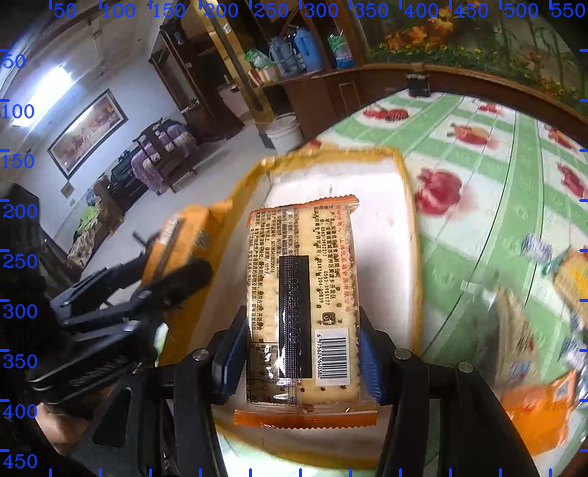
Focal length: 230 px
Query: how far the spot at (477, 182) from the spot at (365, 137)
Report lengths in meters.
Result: About 0.202 metres
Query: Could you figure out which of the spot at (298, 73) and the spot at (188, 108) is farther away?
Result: The spot at (188, 108)
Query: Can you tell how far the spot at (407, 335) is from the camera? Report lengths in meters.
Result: About 0.140 metres
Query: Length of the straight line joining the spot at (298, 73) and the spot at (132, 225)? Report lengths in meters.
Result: About 3.021 metres
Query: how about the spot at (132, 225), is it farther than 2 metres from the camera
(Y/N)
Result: Y
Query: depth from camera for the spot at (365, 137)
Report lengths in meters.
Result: About 0.332 metres
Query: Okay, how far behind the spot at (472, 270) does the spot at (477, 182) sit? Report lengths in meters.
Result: About 0.049 metres
